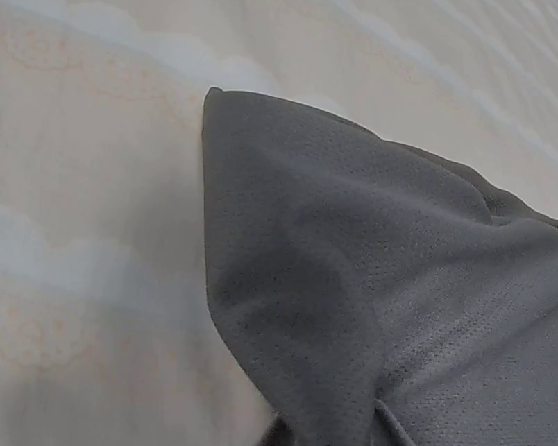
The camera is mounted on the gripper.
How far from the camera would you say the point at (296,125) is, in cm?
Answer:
11.1 centimeters from the camera.
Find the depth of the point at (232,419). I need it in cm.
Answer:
Looks like 9.0 centimeters.
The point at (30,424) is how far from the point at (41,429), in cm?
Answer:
Around 0.3 centimeters.
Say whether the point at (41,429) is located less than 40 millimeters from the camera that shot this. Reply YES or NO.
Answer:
NO
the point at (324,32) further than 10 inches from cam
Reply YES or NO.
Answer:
NO
